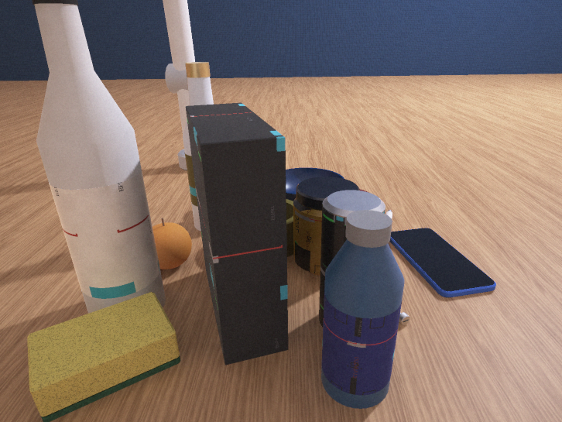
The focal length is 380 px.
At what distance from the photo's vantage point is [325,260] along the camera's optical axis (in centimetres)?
33.0

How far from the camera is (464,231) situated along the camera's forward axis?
0.54 meters

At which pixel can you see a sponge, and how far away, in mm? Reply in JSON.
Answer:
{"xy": [99, 355], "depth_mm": 296}

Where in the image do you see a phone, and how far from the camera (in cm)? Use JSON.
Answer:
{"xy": [440, 263], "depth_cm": 45.2}

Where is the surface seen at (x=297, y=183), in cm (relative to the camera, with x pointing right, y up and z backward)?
(3.1, 5.1, -69.7)

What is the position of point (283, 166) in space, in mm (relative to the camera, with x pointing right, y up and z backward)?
(2, 32, -268)

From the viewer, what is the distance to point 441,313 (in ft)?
1.26

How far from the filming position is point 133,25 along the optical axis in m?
2.48

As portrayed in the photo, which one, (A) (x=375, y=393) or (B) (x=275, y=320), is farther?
(B) (x=275, y=320)

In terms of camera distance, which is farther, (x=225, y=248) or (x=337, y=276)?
(x=225, y=248)

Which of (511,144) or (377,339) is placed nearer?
(377,339)

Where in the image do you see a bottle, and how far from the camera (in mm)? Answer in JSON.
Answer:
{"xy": [92, 162], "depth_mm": 302}

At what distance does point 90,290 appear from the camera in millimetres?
353

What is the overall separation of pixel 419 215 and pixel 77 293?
0.49 m

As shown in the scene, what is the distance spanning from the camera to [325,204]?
0.32 meters

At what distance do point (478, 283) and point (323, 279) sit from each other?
0.649 ft

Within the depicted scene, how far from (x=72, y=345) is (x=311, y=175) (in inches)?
19.23

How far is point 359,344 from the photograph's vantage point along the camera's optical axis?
0.26 m

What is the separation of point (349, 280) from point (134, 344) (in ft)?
0.60

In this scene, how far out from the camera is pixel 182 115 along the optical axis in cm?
77.6
